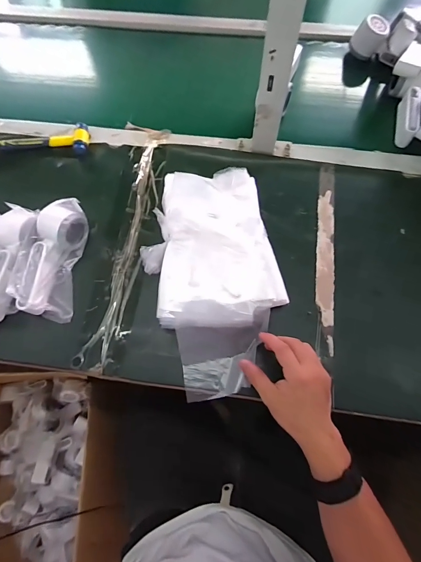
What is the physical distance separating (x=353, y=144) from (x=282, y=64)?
1.350 ft

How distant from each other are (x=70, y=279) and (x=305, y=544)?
1.814 feet

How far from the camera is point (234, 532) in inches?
18.20

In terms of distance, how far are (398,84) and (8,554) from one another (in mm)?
1470

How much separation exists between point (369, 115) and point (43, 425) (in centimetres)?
114.8

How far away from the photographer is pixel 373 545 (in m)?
0.352

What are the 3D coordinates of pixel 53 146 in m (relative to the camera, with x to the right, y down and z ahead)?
(-0.286, -0.244, 0.576)

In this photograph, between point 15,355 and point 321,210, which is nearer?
point 15,355

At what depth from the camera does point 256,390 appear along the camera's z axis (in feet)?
1.348

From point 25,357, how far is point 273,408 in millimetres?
372

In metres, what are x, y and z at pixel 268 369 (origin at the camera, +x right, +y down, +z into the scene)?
(0.081, 0.124, 0.442)

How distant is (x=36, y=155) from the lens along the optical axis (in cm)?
57.5

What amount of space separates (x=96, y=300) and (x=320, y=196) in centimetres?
40.4

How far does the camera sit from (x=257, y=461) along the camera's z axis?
1.831ft

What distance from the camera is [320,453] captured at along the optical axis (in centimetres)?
37.5

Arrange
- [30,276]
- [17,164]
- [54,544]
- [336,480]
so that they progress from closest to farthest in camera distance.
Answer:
1. [336,480]
2. [30,276]
3. [17,164]
4. [54,544]

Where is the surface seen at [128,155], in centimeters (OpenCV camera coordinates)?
(-14.9, -22.7, 57.4)

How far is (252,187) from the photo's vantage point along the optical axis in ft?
1.633

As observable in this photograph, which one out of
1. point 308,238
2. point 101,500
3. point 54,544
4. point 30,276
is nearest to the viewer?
point 30,276

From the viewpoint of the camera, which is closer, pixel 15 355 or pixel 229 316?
pixel 229 316

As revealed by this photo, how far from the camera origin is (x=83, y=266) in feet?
1.672

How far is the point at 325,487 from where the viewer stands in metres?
0.388

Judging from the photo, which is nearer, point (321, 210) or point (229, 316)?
point (229, 316)
